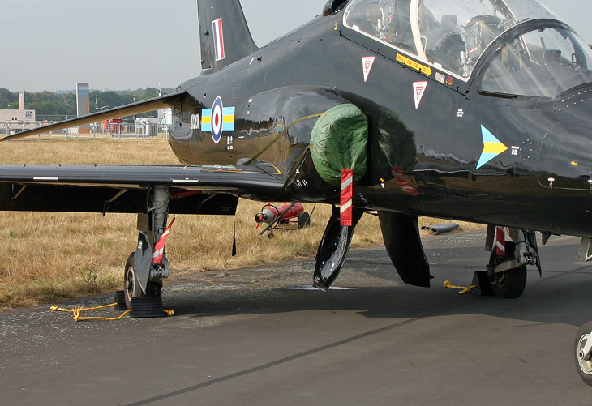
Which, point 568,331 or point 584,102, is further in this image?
point 568,331

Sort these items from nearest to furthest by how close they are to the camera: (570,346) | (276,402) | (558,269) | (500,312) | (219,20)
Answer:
(276,402)
(570,346)
(500,312)
(558,269)
(219,20)

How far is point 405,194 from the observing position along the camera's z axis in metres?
7.07

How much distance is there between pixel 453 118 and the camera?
6387mm

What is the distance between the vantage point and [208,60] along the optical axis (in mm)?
13902

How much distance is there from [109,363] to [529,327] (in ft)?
13.1

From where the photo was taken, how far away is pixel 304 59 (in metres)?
8.66

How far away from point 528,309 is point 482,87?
3282mm

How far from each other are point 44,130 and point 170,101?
6.42 ft

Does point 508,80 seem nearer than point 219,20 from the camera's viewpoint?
Yes

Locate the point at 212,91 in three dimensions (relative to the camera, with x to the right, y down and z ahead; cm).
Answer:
(-119, -160, 1117)

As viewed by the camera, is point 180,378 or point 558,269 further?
point 558,269

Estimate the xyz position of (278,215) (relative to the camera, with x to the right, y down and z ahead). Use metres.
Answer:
(-0.33, 0.25, 14.90)

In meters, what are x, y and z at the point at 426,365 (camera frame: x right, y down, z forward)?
(1.05, 1.30, 6.22)

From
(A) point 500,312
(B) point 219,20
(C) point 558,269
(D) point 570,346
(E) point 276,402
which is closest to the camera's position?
(E) point 276,402

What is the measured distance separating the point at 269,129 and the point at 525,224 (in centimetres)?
371

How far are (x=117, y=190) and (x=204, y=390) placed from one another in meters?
4.57

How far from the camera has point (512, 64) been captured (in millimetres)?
6077

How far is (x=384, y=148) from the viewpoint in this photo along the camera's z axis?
7.16 metres

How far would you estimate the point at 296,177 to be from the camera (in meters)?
7.84

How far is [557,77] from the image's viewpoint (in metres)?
5.86

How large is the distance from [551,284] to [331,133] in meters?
4.44

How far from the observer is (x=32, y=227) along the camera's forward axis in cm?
1584
